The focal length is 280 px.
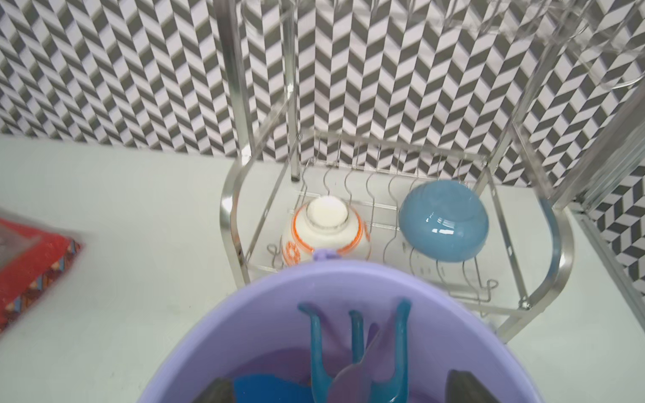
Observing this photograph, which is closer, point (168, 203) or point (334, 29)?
point (334, 29)

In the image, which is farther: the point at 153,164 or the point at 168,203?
the point at 153,164

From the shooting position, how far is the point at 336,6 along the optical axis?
0.400 m

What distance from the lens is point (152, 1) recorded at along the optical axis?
0.414m

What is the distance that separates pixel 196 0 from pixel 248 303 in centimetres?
42.0

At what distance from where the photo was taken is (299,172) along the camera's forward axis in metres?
0.526

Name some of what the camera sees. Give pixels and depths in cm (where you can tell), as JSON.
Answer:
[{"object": "blue rake", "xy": [390, 392]}, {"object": "bucket", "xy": [202, 332], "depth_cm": 14.1}]

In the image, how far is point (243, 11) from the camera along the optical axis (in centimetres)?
41.2

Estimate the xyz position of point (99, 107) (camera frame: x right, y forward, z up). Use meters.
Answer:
(-0.405, 0.526, 0.157)

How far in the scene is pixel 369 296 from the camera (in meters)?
0.191

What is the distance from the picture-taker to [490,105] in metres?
0.463

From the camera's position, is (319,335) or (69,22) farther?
(69,22)

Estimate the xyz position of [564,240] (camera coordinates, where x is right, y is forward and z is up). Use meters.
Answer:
(0.217, 0.253, -0.033)

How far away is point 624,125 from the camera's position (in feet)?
0.714

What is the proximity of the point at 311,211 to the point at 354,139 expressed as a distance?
0.236m

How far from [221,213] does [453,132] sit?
0.413m

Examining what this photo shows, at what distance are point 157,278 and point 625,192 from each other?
76.6 cm

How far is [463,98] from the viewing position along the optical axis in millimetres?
462
